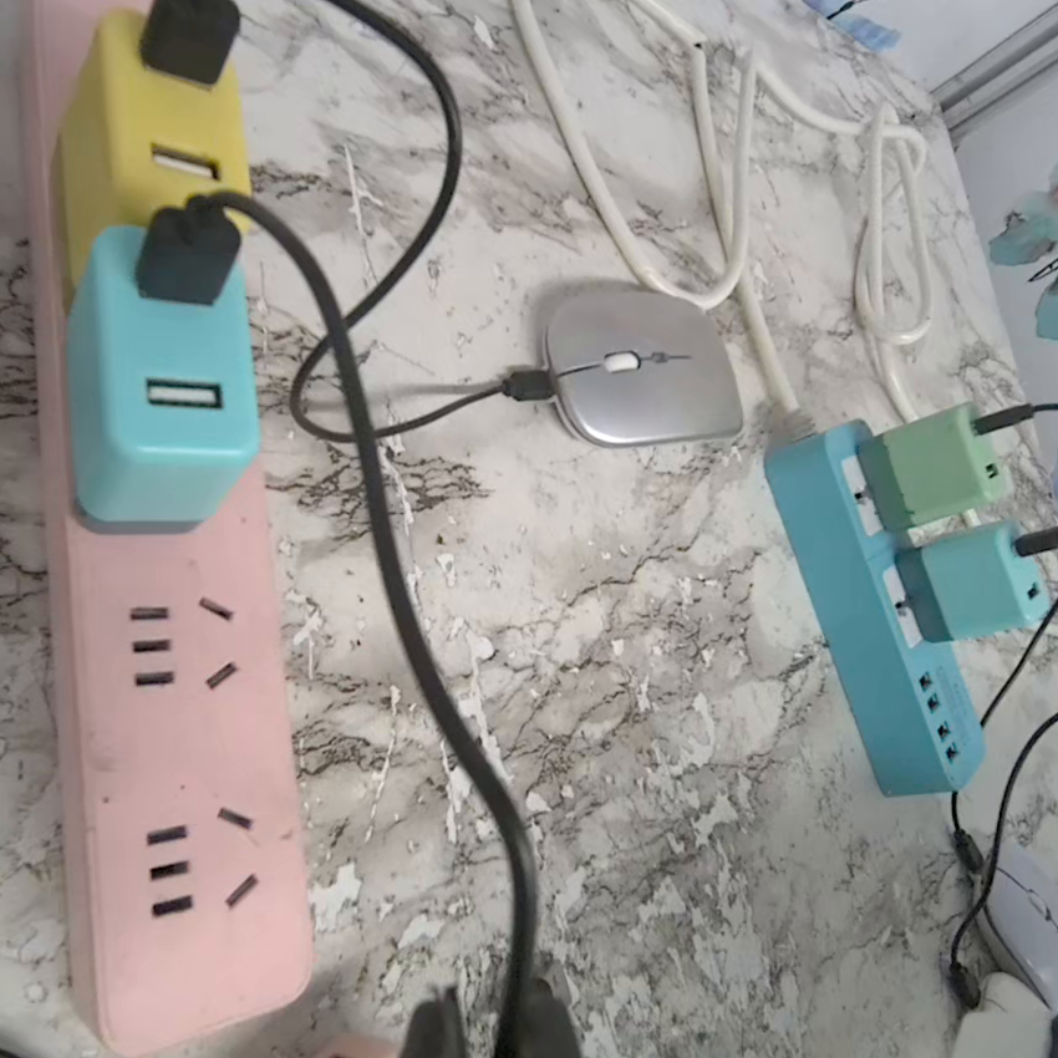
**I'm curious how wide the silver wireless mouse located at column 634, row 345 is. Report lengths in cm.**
6.0 centimeters

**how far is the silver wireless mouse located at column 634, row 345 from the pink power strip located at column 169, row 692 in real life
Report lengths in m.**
0.213 meters

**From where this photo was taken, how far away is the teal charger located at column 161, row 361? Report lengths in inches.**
5.5 inches

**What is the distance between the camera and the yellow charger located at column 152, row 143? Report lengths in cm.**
14.9 centimeters

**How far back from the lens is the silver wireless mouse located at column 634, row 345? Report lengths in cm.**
31.3 centimeters

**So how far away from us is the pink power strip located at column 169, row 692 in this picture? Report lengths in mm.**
172 millimeters

